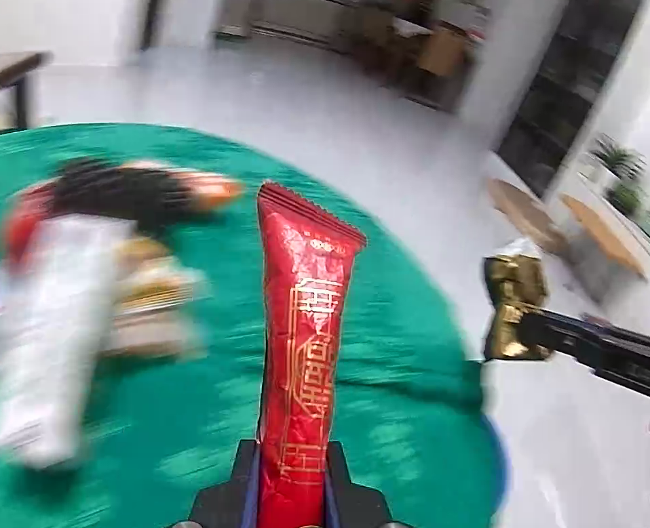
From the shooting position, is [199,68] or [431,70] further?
[431,70]

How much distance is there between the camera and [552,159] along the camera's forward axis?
90.55 inches

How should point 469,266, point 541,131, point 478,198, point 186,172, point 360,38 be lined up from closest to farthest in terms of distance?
point 186,172, point 469,266, point 478,198, point 541,131, point 360,38

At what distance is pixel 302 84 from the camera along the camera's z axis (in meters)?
2.914

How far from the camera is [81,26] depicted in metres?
1.851

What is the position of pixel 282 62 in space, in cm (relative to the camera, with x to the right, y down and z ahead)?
(-33.6, -184.9, 345.4)

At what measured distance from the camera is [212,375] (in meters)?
0.234

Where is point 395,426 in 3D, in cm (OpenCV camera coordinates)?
(4.6, 9.9, 24.3)

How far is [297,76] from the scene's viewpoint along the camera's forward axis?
309.9 cm

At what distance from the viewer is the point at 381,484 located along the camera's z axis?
21.0cm

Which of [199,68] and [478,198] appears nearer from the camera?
[478,198]

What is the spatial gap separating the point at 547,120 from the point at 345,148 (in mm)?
1464

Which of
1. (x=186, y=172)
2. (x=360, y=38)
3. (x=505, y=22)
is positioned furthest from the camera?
(x=360, y=38)

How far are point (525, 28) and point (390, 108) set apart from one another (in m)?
1.776

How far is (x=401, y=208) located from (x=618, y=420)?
1137 mm

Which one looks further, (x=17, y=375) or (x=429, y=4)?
(x=429, y=4)

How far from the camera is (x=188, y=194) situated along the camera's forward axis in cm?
29.8

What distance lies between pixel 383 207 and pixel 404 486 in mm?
1428

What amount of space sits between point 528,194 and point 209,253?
254.7 cm

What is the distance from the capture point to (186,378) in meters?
0.227

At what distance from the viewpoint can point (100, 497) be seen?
0.156m

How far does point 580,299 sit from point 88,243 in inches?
77.59

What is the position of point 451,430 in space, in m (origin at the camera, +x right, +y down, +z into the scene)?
(0.086, 0.107, 0.253)
